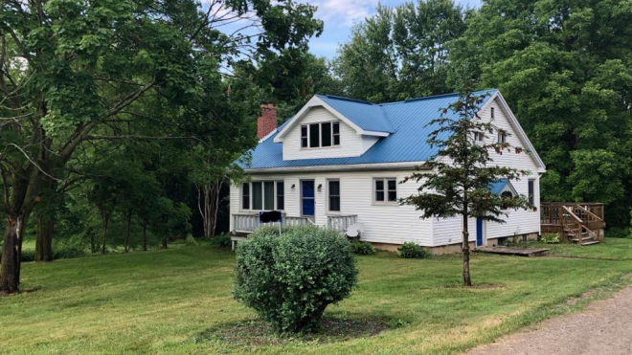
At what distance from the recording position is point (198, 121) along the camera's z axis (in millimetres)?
14695

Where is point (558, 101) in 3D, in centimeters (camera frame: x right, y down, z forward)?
(1285, -400, 2742)

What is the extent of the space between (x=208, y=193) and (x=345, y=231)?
14244 mm

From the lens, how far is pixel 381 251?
761 inches

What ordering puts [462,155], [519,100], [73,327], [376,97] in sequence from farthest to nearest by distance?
[376,97] → [519,100] → [462,155] → [73,327]

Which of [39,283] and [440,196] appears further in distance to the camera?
[39,283]

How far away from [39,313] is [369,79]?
111 ft

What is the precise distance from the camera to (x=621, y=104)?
31031 millimetres

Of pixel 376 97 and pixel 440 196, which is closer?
pixel 440 196

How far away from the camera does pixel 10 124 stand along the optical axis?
12891mm

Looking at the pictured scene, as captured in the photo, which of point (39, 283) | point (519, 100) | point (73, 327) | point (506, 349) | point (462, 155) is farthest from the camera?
point (519, 100)

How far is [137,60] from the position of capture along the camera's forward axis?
1091cm

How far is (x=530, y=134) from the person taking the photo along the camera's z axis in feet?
99.0

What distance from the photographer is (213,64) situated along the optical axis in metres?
12.0

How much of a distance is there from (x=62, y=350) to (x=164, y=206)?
9.20 metres

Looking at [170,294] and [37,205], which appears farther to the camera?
[37,205]

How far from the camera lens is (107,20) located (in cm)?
1027

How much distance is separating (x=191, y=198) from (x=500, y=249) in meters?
20.2

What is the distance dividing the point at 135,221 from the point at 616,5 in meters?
28.6

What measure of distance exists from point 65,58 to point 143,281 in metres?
6.44

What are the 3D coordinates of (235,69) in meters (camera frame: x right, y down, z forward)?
(-2.32, -3.11, 14.88)

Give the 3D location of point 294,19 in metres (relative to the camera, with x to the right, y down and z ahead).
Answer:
(-0.59, -4.34, 14.23)

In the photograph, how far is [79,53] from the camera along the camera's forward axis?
10180mm
